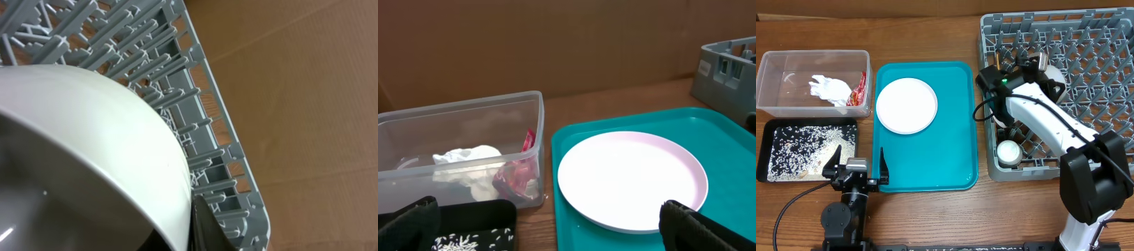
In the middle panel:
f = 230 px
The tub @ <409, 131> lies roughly 0.426 m from the fingertips.
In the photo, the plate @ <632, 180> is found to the right of the gripper.
